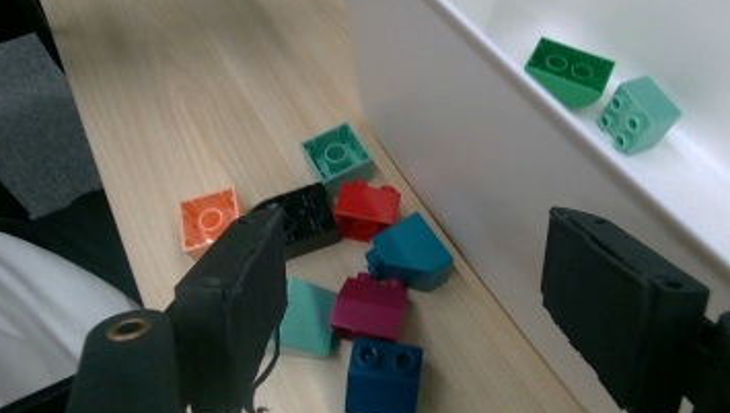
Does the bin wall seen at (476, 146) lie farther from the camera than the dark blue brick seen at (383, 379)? Nope
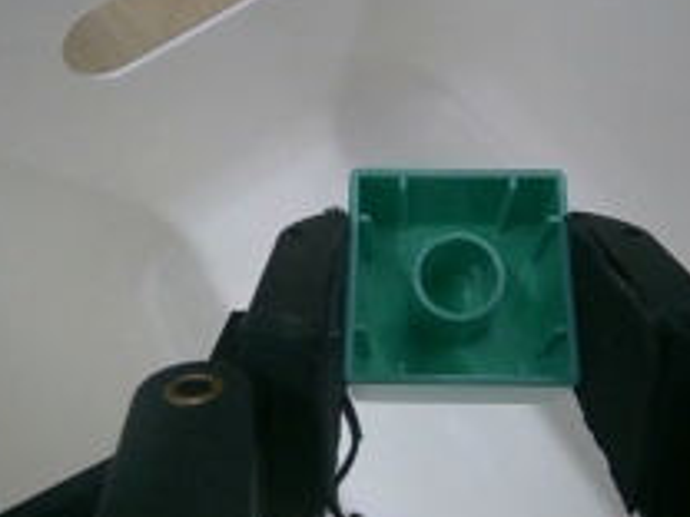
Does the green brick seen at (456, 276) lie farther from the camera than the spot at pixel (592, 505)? Nope
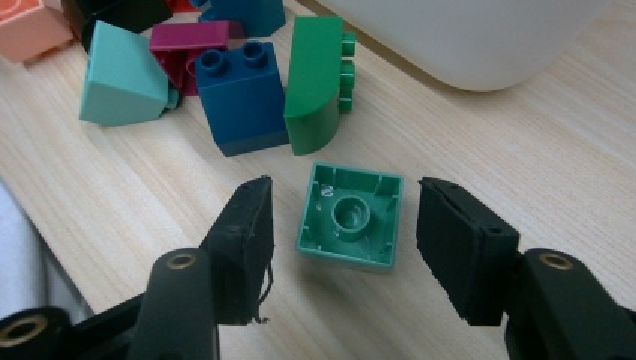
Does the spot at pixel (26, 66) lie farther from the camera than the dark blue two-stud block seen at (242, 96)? Yep
